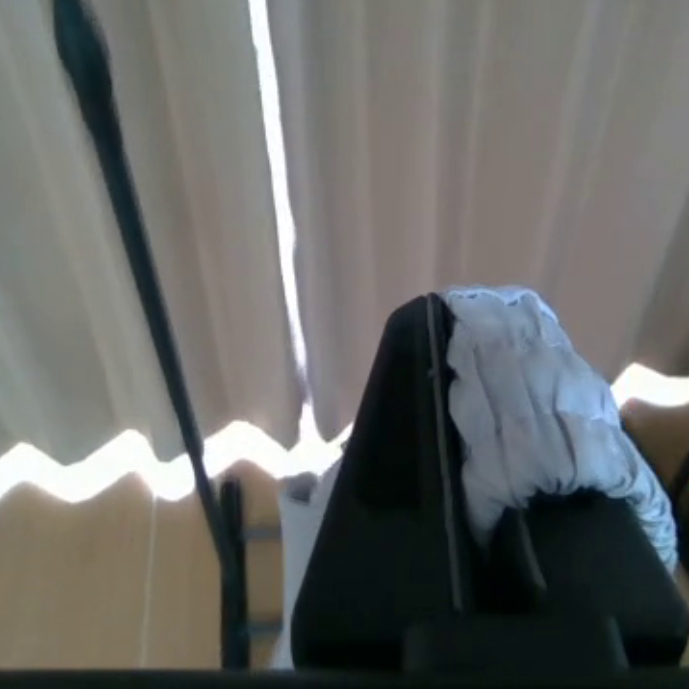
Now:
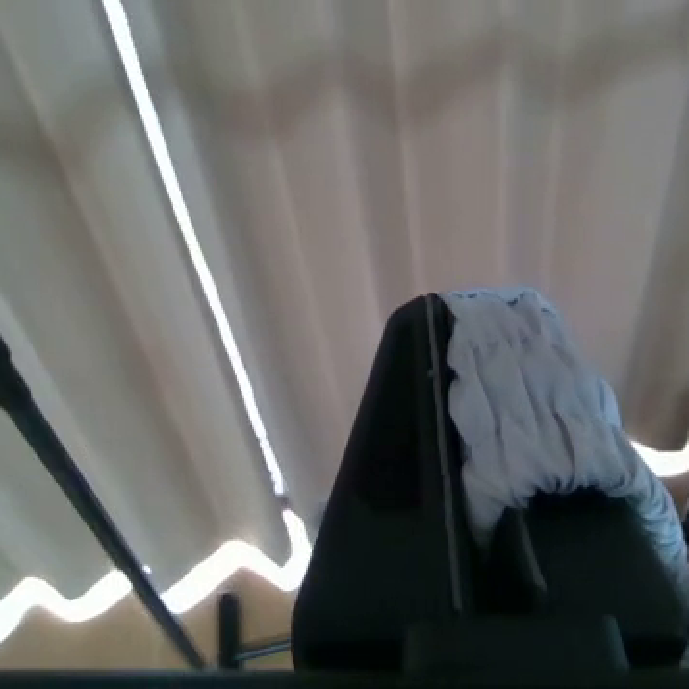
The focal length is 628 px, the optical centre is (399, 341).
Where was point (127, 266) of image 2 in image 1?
[189, 82]
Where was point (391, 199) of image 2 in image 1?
[466, 44]
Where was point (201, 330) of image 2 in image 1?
[255, 163]
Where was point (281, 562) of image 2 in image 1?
[289, 447]
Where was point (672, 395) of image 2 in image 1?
out of view
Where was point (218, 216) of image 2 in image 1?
[296, 30]
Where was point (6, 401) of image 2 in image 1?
[101, 126]
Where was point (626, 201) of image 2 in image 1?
[687, 83]
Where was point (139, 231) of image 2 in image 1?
[212, 37]
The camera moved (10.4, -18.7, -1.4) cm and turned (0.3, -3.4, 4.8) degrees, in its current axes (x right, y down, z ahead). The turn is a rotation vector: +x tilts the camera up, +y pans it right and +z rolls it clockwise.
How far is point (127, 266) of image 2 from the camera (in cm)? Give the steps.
Same point in image 1: (189, 82)
Lens distortion: small
With the camera's turn undone = (189, 82) rotated by (-0.3, 3.4, -4.8) degrees = (210, 107)
Parallax in y = 107 - 266 = -159 px
Pixels from centre = 107 - 341 = -234 px
Depth = (focal length * move down - pixels from centre * move ahead) / parallax = (628 * (-18.7) - (-234) * (-1.4)) / (-159) = (-11743.6 - 327.6) / (-159) = -12071.2 / (-159) = 75.9 cm
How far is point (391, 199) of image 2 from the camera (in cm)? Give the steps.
Same point in image 1: (466, 44)
Lens distortion: small
With the camera's turn undone = (466, 44) rotated by (-0.3, 3.4, -4.8) degrees = (479, 40)
Parallax in y = 40 - 199 = -159 px
Pixels from centre = 40 - 341 = -301 px
Depth = (focal length * move down - pixels from centre * move ahead) / parallax = (628 * (-18.7) - (-301) * (-1.4)) / (-159) = (-11743.6 - 421.4) / (-159) = -12165 / (-159) = 76.5 cm
